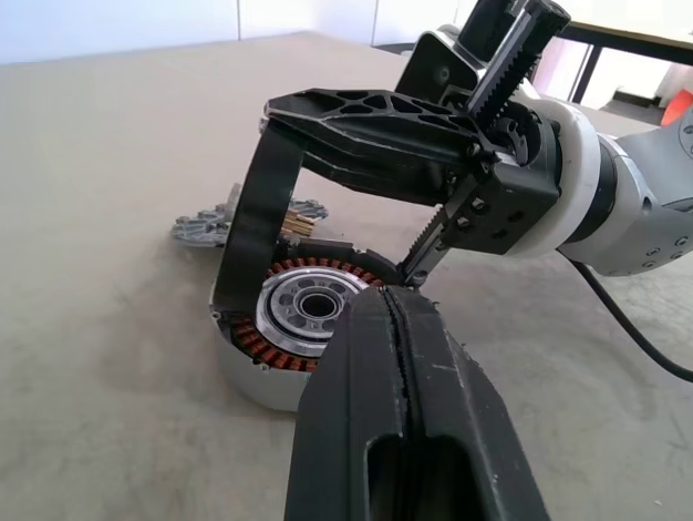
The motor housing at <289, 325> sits 16.7 centimetres from the camera.
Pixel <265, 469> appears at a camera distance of 15.8 centimetres.
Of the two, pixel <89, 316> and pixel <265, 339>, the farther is pixel <89, 316>.
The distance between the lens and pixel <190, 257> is 25.0 centimetres.
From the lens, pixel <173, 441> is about 16.2 centimetres away.
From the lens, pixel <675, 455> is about 17.8 centimetres away.
